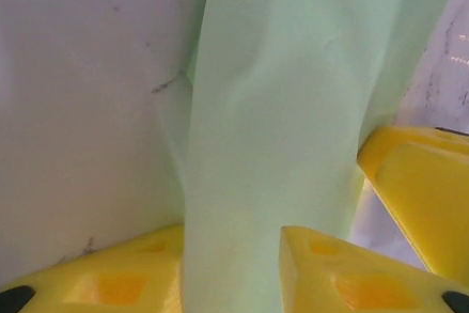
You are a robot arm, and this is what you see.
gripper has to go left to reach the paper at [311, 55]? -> no
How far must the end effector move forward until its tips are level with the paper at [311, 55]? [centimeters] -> 2.4 centimetres
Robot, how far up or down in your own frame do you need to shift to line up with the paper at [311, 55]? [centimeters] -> up by 3.7 centimetres
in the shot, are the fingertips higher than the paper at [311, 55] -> no
